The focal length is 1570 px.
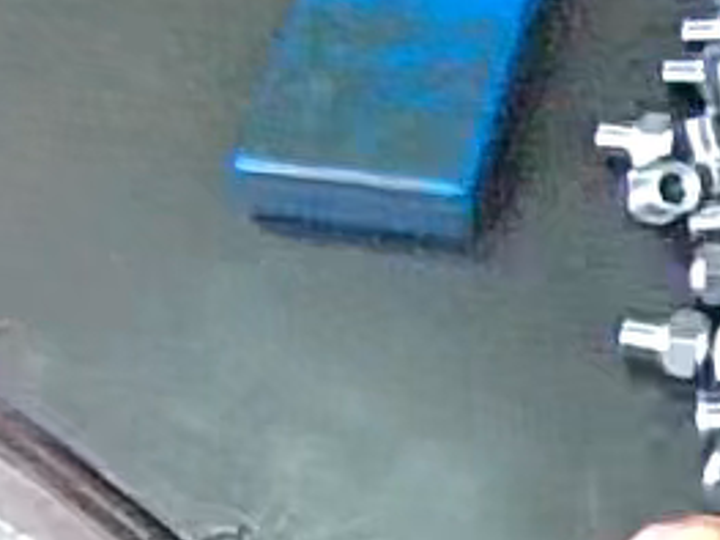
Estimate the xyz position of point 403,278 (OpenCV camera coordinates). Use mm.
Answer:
(16, 3, 556)

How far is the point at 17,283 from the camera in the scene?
1.934ft

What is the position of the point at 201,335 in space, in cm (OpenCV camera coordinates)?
(-5.5, 2.3, 56.7)

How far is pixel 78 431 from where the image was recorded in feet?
1.833

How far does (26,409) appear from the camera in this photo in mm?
572

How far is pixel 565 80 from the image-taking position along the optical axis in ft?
1.924

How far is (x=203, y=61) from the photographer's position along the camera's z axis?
635 mm

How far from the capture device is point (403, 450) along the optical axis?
52.4cm

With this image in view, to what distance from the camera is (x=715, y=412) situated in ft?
1.617

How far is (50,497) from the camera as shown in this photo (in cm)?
55.1

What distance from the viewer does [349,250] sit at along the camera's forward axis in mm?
566

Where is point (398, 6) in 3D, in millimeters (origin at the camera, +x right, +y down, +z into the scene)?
(15, -102, 609)
